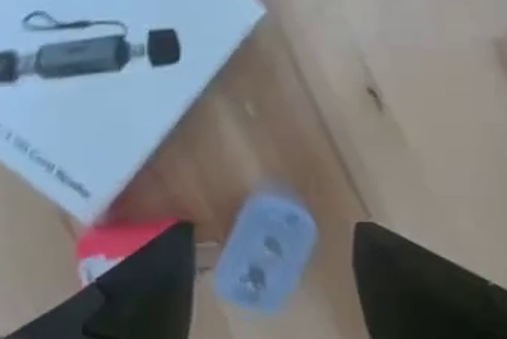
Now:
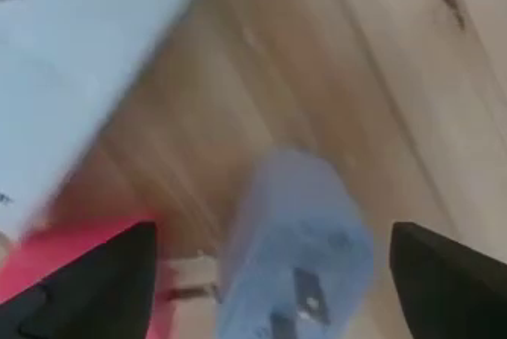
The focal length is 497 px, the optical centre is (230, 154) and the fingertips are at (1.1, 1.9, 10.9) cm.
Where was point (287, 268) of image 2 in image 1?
[261, 235]
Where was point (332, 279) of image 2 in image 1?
[287, 243]
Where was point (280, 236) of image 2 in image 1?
[257, 216]
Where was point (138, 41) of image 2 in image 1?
[182, 101]
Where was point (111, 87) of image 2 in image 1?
[162, 129]
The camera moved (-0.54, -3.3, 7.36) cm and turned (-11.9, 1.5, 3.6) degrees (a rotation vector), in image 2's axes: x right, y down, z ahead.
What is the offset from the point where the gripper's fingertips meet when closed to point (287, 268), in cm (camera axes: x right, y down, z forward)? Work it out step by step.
Same point in image 1: (261, 235)
Lens distortion: small
Without the rotation = (261, 235) rotated by (11.9, -1.5, -3.6) degrees = (249, 129)
Parallax in y = 129 - 268 = -139 px
Pixels from centre = 129 - 154 = -25 px
Depth = (focal length * move down - pixels from centre * move ahead) / parallax = (497 * (-3.3) - (-25) * 7.36) / (-139) = (-1640.1 - (-184)) / (-139) = -1456.1 / (-139) = 10.5 cm
Right of the camera = (x - centre x) * depth / focal length = (287 - 230) * 10.5 / 497 = 1.2 cm
Down from the camera = (y - centre y) * depth / focal length = (268 - 154) * 10.5 / 497 = 2.4 cm
Offset = (right, down, depth) - fingertips = (1.2, 2.4, 10.5) - (1.1, 1.9, 10.9) = (0.1, 0.5, -0.4) cm
Between the fingers? yes
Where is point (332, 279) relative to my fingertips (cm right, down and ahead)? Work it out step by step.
Same point in image 1: (287, 243)
Lens distortion: small
Without the rotation = (287, 243) rotated by (11.9, -1.5, -3.6) degrees = (275, 136)
Parallax in y = 136 - 279 = -143 px
Pixels from centre = 136 - 154 = -18 px
Depth = (focal length * move down - pixels from centre * move ahead) / parallax = (497 * (-3.3) - (-18) * 7.36) / (-143) = (-1640.1 - (-132.48)) / (-143) = -1507.62 / (-143) = 10.5 cm
Right of the camera = (x - centre x) * depth / focal length = (332 - 230) * 10.5 / 497 = 2.2 cm
Down from the camera = (y - centre y) * depth / focal length = (279 - 154) * 10.5 / 497 = 2.6 cm
Offset = (right, down, depth) - fingertips = (2.2, 2.6, 10.5) - (1.1, 1.9, 10.9) = (1.1, 0.7, -0.4) cm
Between the fingers? yes
